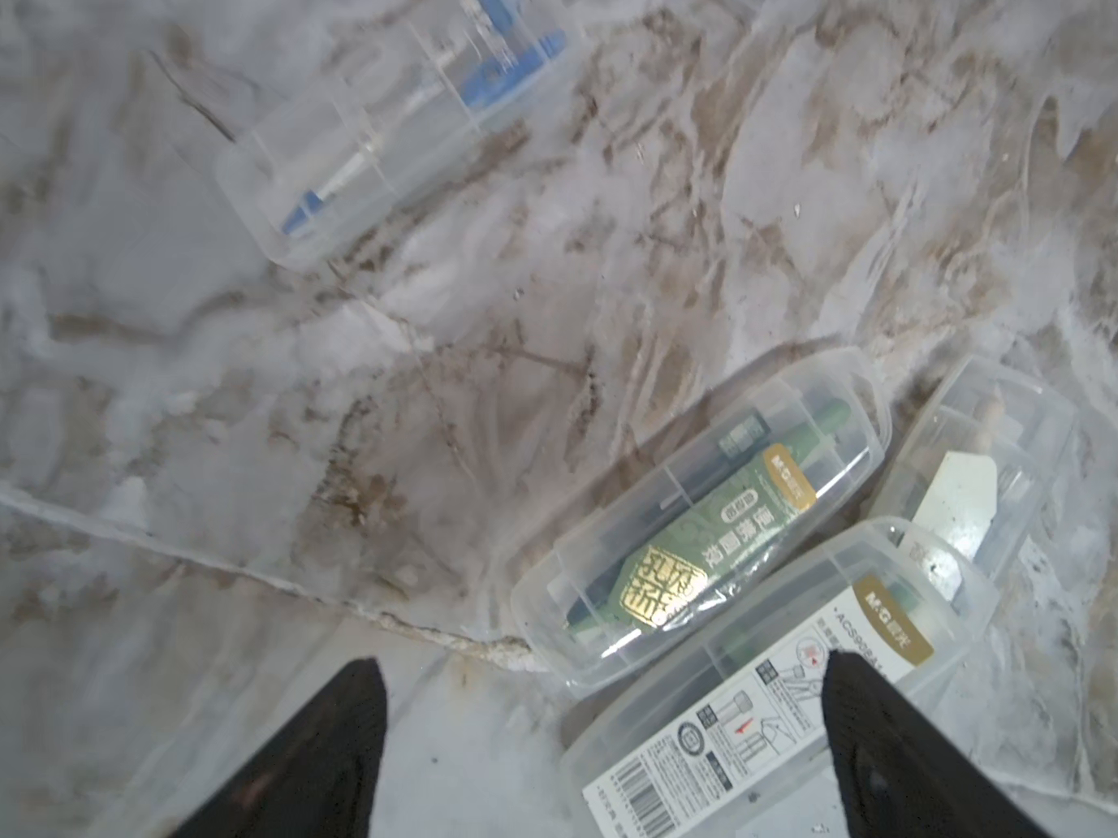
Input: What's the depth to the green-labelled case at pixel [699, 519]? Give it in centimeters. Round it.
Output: In camera coordinates, the green-labelled case at pixel [699, 519] has a depth of 17 centimeters.
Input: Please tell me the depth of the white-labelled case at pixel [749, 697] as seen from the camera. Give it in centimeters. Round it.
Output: The camera is separated from the white-labelled case at pixel [749, 697] by 16 centimeters.
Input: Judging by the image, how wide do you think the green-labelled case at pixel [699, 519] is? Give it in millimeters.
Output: A gripper closing on the green-labelled case at pixel [699, 519] needs an opening of about 45 millimeters.
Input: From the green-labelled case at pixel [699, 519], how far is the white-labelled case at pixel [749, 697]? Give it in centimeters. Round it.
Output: As the crow flies, the green-labelled case at pixel [699, 519] to the white-labelled case at pixel [749, 697] is 5 centimeters.
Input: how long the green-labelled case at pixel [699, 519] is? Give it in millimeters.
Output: The physical length of the green-labelled case at pixel [699, 519] comes to roughly 141 millimeters.
